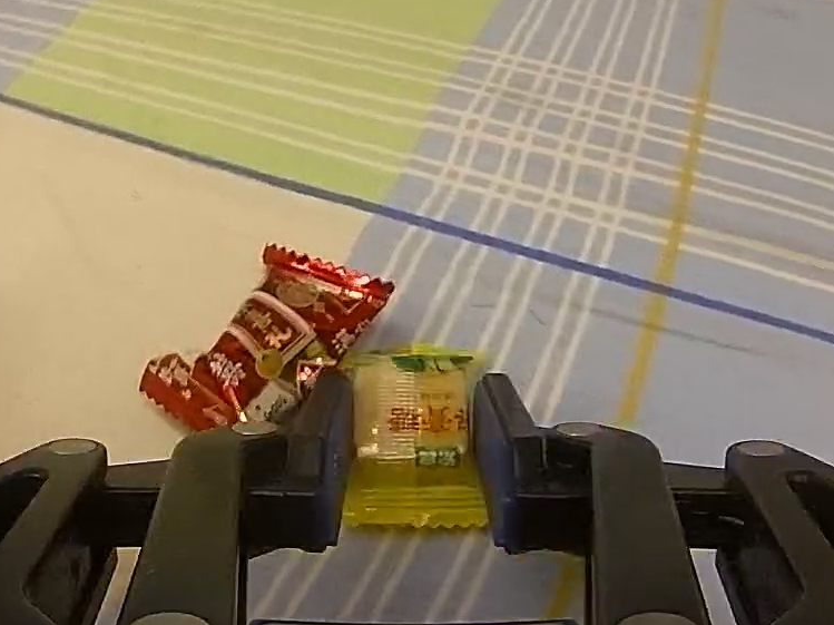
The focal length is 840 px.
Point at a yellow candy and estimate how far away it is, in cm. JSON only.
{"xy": [418, 432], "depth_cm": 13.5}
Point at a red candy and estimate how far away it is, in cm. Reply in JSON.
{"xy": [267, 349], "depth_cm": 16.5}
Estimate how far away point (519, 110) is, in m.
0.244
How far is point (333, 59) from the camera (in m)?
0.267
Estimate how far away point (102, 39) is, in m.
0.284
